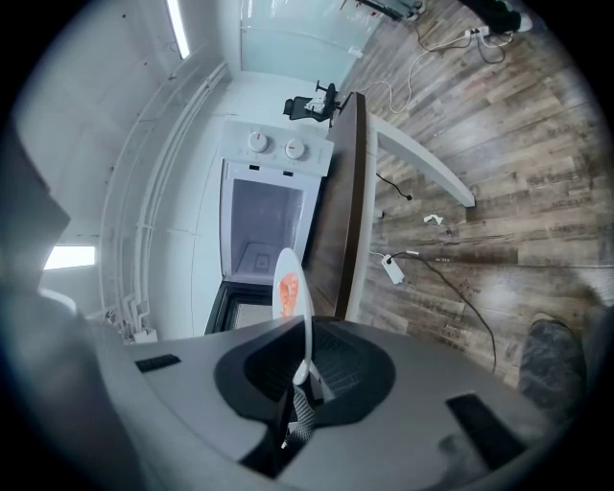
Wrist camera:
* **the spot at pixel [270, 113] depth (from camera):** 228.5 centimetres
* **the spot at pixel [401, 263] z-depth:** 87.1 centimetres
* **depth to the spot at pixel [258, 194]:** 54.0 centimetres
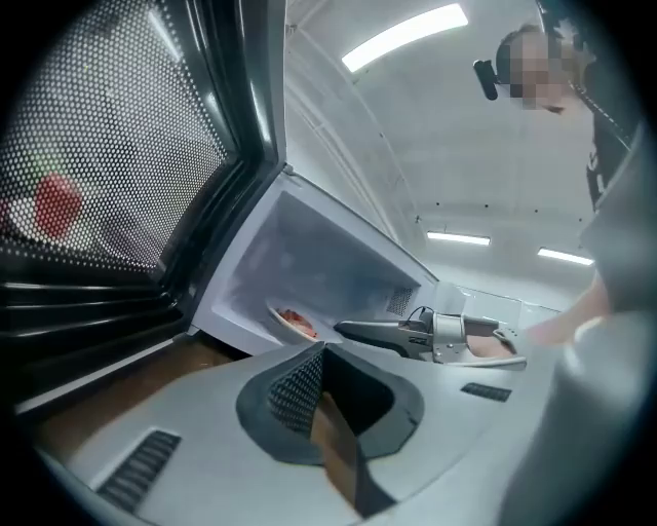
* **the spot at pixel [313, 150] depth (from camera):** 220.5 centimetres
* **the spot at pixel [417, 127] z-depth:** 178.8 centimetres
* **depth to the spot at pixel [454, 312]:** 23.8 centimetres
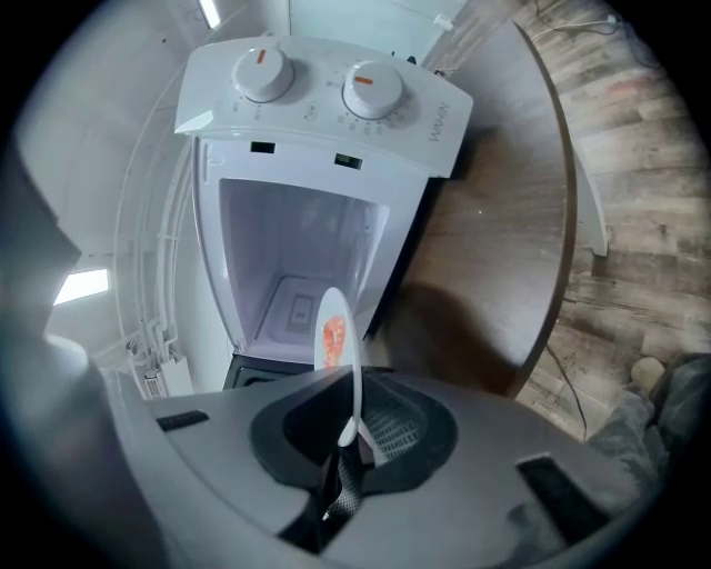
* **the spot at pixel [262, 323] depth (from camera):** 31.5 centimetres
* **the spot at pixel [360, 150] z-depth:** 11.7 centimetres
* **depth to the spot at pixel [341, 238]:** 42.8 centimetres
